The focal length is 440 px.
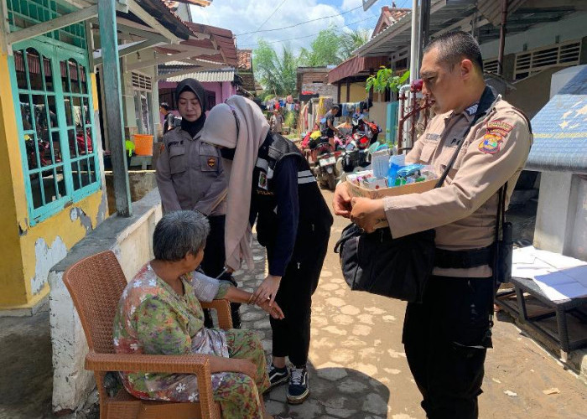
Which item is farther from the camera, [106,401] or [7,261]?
[7,261]

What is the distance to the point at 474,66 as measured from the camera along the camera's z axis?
63.8 inches

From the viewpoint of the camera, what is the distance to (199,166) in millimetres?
3006

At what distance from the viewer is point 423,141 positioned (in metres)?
2.01

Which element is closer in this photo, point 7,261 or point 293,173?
point 293,173

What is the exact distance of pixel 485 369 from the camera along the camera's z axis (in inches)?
113

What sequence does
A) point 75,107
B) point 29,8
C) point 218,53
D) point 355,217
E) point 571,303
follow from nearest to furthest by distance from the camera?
point 355,217 → point 571,303 → point 29,8 → point 75,107 → point 218,53

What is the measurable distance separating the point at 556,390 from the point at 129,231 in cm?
286

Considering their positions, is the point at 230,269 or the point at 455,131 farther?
the point at 230,269

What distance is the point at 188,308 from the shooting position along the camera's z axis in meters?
1.92

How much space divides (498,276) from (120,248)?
213 centimetres

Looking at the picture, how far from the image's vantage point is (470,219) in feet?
5.44

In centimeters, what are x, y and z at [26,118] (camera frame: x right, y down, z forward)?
(-216, -73, 353)

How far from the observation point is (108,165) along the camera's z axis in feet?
23.1

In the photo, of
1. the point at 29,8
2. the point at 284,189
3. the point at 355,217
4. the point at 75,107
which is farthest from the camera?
the point at 75,107

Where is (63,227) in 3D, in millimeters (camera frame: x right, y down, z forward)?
(-2120, 166, 4023)

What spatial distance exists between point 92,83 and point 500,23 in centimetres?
444

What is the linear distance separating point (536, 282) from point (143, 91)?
891cm

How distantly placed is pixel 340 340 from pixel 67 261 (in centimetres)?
197

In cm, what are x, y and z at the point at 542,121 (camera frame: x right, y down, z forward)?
(182, -65, 319)

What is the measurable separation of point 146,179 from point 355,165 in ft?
13.7

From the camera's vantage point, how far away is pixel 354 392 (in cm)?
266

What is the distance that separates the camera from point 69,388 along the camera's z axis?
224cm
